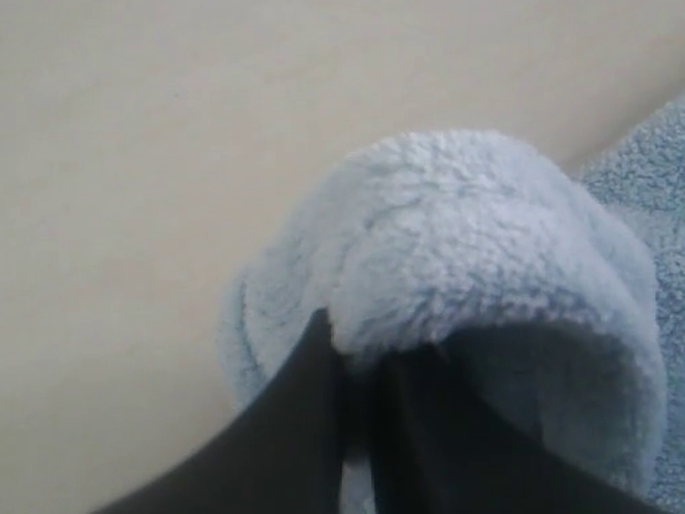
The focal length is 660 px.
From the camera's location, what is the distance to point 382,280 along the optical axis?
109 millimetres

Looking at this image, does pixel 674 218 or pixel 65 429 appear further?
pixel 65 429

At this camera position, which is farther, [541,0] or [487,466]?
[541,0]

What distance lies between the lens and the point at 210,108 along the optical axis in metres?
0.252

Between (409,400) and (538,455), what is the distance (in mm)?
18

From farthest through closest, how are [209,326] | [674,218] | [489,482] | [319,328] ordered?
[209,326] → [674,218] → [319,328] → [489,482]

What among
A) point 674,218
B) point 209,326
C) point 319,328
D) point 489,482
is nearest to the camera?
point 489,482

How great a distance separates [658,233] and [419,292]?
0.131 metres

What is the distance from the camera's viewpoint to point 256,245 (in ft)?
0.791

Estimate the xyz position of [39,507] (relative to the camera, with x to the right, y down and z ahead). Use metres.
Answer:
(-0.108, 0.089, 0.248)

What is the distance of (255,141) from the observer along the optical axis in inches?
9.70

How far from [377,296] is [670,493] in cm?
14.1

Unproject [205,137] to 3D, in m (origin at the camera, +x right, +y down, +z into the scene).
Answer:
(-0.052, -0.045, 0.251)

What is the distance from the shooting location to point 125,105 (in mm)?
260

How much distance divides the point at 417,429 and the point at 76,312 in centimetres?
20.8

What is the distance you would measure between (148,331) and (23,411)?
5.6cm

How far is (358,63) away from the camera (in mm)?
241

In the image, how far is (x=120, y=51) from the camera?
0.866ft

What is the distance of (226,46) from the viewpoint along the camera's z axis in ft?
0.832

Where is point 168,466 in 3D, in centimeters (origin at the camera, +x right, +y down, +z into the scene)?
(-6.0, 7.2, 23.8)

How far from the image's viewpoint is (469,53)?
232mm

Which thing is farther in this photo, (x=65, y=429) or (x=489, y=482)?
(x=65, y=429)

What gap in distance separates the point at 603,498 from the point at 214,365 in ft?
0.628
